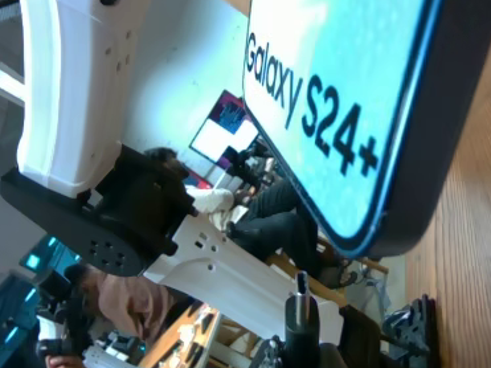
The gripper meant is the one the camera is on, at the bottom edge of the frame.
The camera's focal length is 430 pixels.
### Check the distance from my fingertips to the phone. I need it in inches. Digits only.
2.8

